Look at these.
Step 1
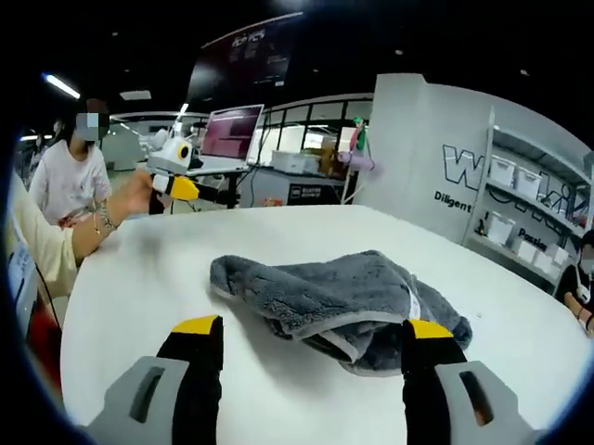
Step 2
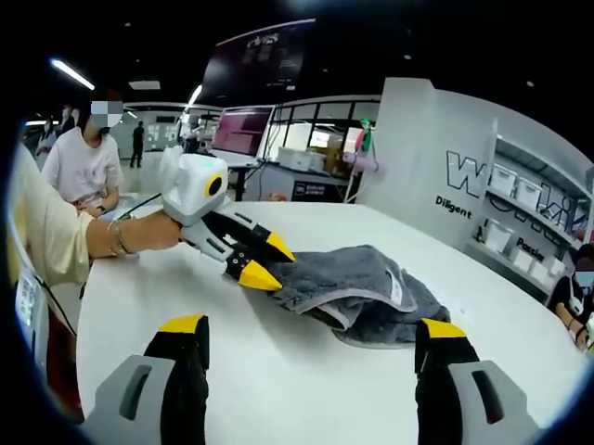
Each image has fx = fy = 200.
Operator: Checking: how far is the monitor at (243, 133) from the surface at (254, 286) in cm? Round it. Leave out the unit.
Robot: 73
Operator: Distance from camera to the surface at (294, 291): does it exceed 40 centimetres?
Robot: no
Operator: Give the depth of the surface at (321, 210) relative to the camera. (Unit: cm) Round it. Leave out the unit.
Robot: 78
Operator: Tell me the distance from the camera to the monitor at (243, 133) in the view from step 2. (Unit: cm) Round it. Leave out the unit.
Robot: 72
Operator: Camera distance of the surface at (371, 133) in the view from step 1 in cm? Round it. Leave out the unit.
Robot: 244
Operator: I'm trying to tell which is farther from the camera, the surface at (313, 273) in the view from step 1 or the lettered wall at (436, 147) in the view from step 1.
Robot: lettered wall at (436, 147) in the view from step 1
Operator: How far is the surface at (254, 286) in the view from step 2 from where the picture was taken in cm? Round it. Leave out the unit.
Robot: 20
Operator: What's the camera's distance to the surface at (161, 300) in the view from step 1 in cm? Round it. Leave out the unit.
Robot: 20
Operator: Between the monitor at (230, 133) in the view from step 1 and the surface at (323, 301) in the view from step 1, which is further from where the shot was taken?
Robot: monitor at (230, 133) in the view from step 1
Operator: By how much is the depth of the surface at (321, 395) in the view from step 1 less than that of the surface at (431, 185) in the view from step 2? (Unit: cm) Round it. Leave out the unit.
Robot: 203
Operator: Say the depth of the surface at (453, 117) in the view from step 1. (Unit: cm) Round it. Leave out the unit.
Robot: 170
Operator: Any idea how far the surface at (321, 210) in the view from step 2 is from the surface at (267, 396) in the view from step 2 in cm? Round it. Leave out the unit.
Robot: 70
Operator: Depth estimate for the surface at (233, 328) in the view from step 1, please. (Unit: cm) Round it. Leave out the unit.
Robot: 20
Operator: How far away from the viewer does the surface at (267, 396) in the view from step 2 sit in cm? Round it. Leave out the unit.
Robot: 13
